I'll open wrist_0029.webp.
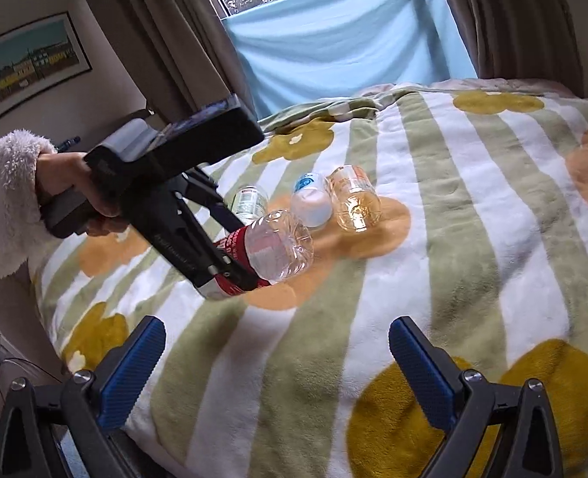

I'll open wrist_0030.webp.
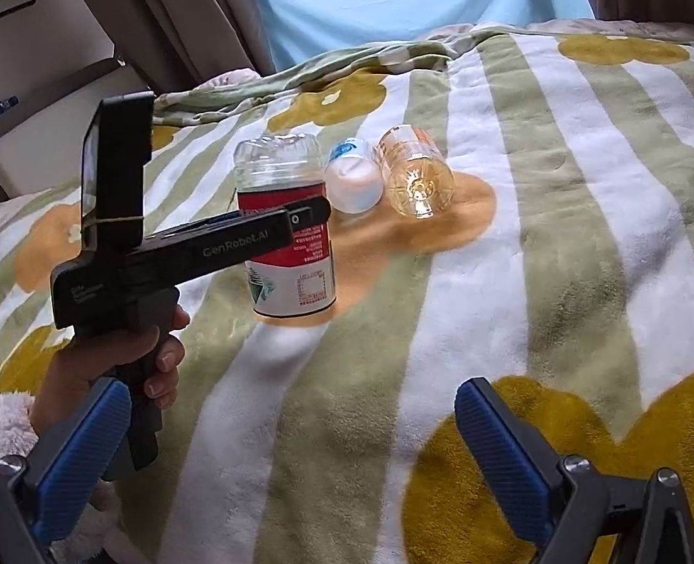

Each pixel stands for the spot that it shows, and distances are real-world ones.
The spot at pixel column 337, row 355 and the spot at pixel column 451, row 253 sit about 116 millimeters from each other.
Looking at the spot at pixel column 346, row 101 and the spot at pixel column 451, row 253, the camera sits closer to the spot at pixel column 451, row 253.
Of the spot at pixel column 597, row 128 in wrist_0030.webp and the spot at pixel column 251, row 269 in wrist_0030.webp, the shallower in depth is the spot at pixel column 251, row 269 in wrist_0030.webp.
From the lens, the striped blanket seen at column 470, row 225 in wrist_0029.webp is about 262 millimeters away.
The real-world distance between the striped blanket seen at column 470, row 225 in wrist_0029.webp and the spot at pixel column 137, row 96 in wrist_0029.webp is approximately 1638 millimeters.
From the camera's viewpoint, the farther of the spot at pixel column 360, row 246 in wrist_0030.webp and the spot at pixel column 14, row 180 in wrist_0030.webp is the spot at pixel column 14, row 180 in wrist_0030.webp.
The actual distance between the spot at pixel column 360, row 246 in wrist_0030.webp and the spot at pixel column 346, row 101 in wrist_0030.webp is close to 428 millimeters.
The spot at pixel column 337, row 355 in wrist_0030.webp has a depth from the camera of 249 millimeters.
